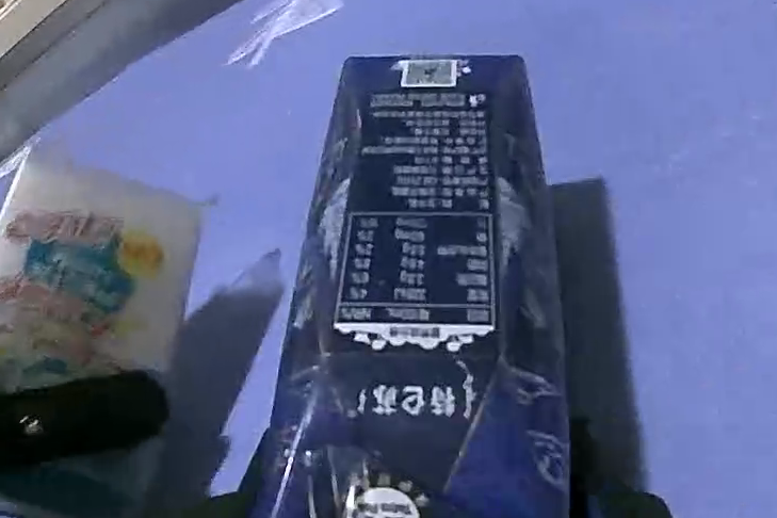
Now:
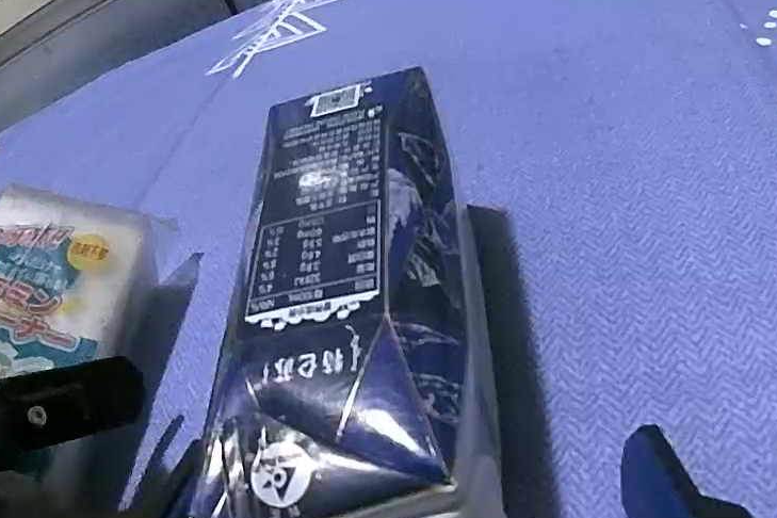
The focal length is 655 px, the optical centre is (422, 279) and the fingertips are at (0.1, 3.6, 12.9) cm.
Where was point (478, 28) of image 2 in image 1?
[492, 0]
